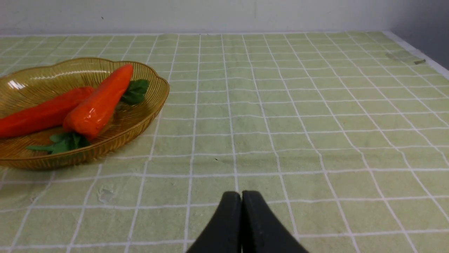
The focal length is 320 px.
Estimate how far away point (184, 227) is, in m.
0.29
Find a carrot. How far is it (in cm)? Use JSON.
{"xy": [42, 117], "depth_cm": 38.7}
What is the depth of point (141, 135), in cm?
41.0
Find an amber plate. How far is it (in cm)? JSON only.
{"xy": [30, 86], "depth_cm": 46.6}
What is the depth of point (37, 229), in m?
0.28
